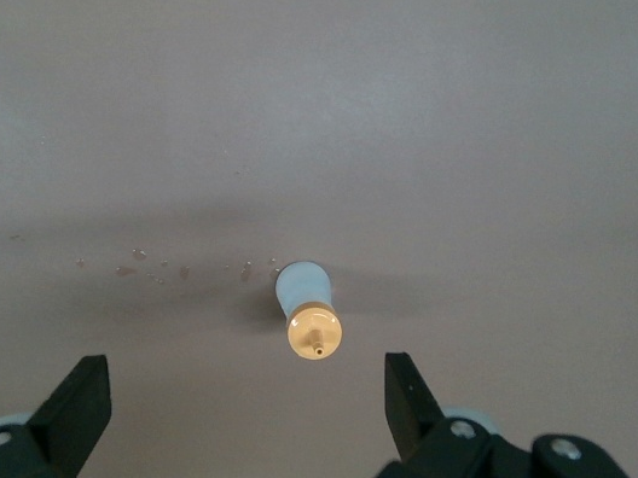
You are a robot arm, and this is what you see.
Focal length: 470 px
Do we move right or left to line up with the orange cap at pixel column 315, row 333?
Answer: right
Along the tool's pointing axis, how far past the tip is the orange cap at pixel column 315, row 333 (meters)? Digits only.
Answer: 0.277
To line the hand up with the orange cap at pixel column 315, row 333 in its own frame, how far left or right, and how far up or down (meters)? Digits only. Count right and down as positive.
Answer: (0.048, 0.112)
